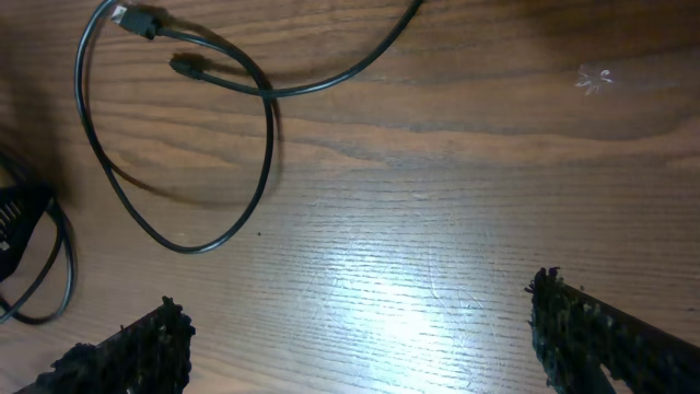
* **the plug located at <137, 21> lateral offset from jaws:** left by 138 mm
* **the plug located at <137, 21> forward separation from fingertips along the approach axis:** 183 mm
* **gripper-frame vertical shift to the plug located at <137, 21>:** up by 79 mm
